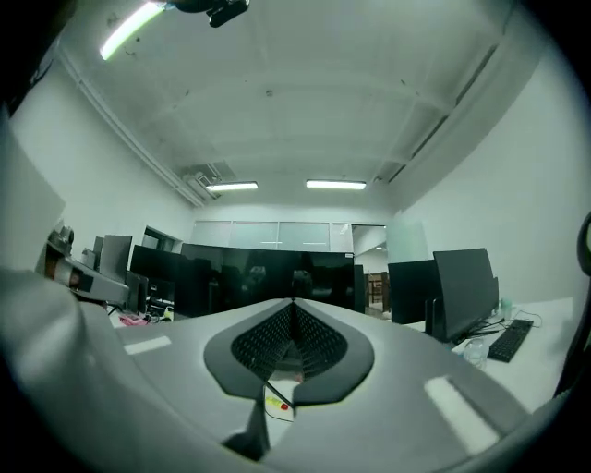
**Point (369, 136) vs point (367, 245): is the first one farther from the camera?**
Nope

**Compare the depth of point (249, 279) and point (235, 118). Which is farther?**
The farther one is point (235, 118).

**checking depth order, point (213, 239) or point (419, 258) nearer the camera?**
Point (419, 258) sits closer.

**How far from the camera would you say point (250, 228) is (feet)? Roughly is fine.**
10 ft or so.

